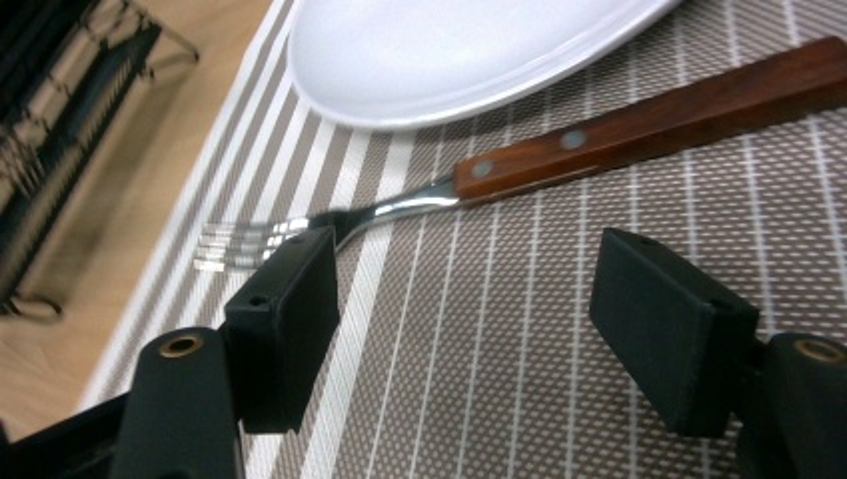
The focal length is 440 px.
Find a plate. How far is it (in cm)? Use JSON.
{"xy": [404, 64], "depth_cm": 18.3}
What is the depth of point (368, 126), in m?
0.15
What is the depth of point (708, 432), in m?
0.07
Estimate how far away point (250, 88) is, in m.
0.26
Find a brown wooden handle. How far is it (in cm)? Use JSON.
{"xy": [790, 84], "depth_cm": 9.8}
